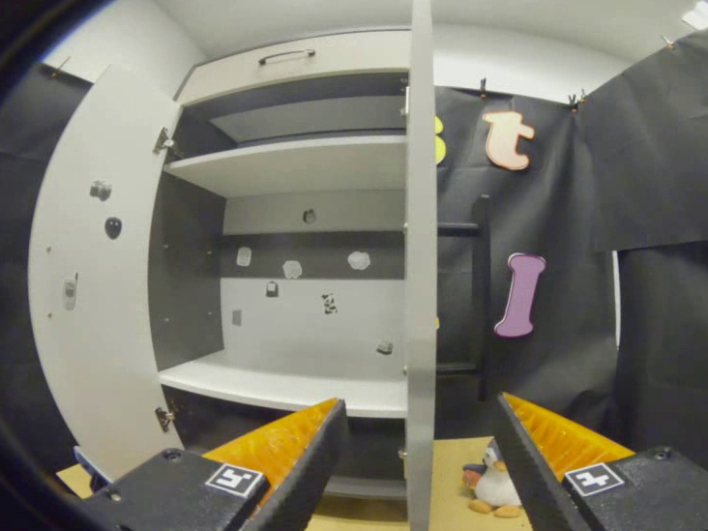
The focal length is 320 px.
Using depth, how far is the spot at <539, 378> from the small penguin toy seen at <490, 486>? 19.6 in
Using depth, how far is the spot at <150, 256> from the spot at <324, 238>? 13.6 in
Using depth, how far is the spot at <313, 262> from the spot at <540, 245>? 26.5 in
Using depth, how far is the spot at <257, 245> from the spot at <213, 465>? 24.2 in
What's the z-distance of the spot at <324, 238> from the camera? 24.6 in
